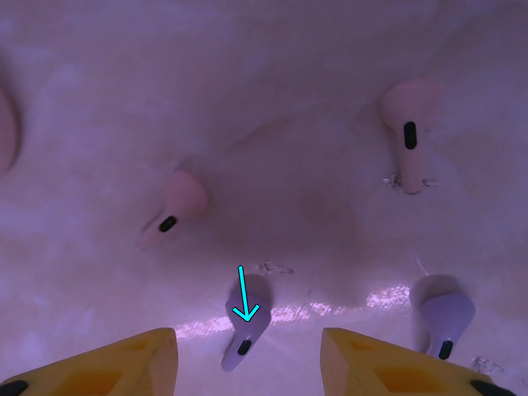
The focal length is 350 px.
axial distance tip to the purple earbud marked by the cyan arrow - 2 cm
